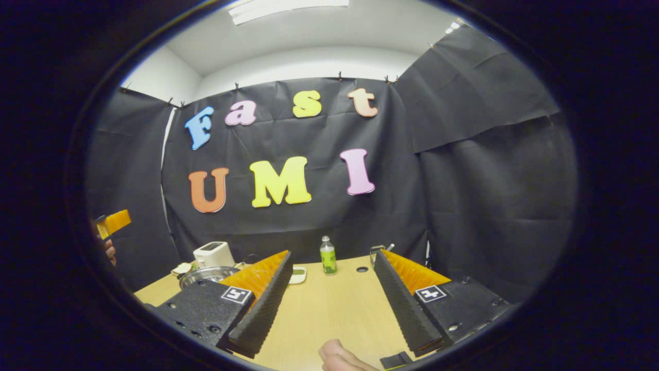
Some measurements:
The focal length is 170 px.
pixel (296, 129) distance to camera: 97.5 centimeters
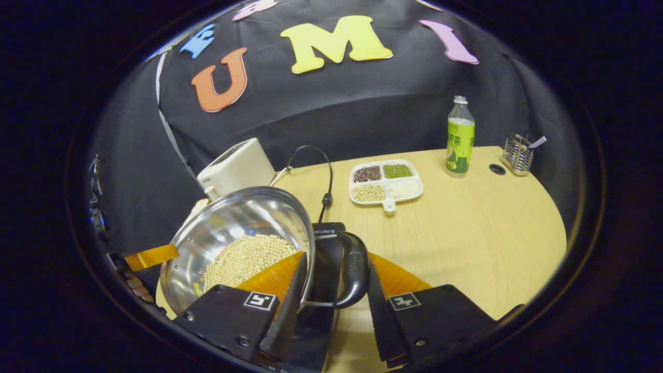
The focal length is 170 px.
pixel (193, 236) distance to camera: 21.1 centimeters
